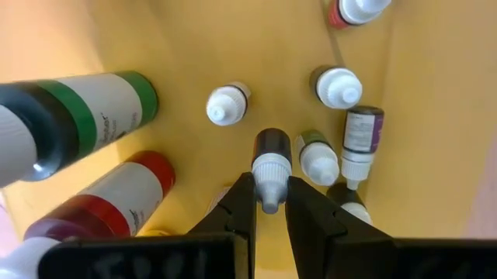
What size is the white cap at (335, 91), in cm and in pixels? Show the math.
Real size: about 1.6 cm
Opposite edges: (324, 103), (353, 74)
Size in pixels = sqrt((353 - 324)^2 + (103 - 74)^2) = 41 px
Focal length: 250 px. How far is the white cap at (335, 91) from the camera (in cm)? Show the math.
Depth = focal length * real size / size in pixels = 250 * 1.6 / 41 = 9.8 cm
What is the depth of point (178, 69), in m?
0.149
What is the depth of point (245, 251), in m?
0.050
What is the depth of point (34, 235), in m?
0.091
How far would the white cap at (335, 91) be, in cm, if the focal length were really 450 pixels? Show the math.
Depth = focal length * real size / size in pixels = 450 * 1.6 / 41 = 17.6 cm
